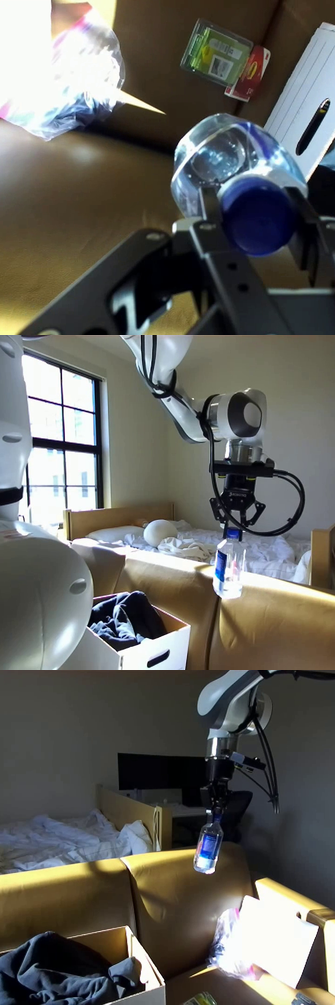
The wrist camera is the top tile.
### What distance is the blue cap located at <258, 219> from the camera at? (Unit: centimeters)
~15.0 centimeters

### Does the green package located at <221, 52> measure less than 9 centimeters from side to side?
no

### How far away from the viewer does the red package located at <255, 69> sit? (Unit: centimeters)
~74.7 centimeters

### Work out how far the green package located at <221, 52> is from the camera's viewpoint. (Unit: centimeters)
~71.2 centimeters

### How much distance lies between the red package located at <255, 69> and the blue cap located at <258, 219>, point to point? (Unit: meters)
~0.654 meters

